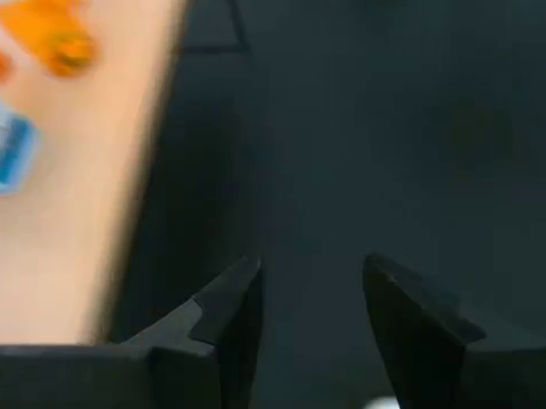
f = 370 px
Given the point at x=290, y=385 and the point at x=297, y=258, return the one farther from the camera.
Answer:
the point at x=297, y=258
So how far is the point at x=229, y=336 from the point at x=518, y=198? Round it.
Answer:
approximately 34 cm
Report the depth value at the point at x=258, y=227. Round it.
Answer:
approximately 35 cm
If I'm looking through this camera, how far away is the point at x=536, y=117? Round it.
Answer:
approximately 35 cm
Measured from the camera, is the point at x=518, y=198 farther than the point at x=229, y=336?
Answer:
yes
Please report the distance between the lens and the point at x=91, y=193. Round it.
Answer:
approximately 21 cm
